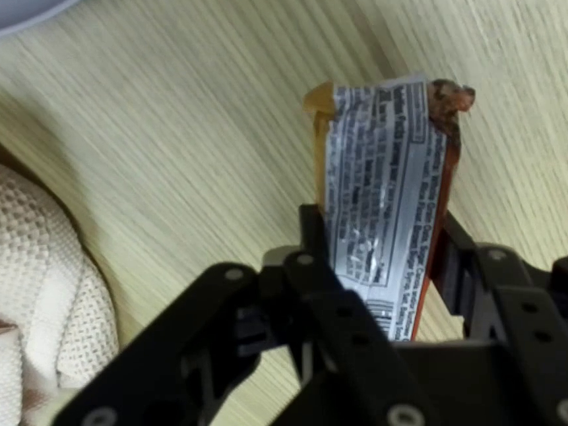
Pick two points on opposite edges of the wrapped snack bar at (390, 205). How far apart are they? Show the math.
Actual size ≈ 3.9 cm
Endpoints: (315, 200), (446, 210)
Size in the image = √((446 - 315)² + (210 - 200)²) = 131 px
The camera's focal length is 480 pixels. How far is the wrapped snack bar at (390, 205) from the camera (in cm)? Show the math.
Depth = focal length × actual size / size in the image = 480 × 3.9 / 131 = 14.3 cm
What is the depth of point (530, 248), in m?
0.240
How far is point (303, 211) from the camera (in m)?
0.161
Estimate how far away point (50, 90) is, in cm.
20.6
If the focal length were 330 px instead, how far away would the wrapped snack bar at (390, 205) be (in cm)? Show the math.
Depth = focal length × actual size / size in the image = 330 × 3.9 / 131 = 9.8 cm
